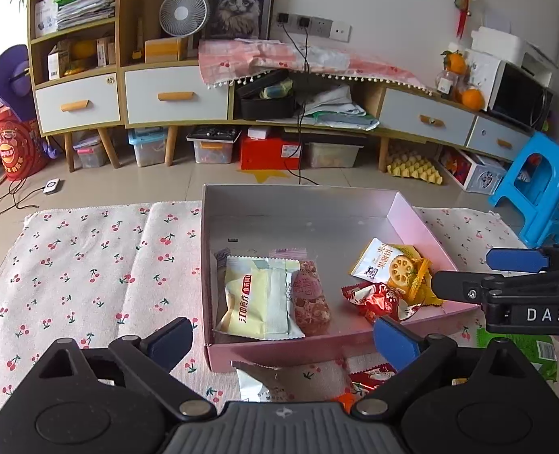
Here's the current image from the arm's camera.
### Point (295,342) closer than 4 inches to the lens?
no

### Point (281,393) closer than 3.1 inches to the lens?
no

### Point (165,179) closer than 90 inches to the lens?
yes

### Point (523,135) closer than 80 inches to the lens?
yes

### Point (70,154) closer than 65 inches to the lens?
yes

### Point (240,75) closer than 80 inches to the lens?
yes

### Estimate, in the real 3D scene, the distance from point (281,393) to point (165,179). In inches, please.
It's about 37.7 inches.

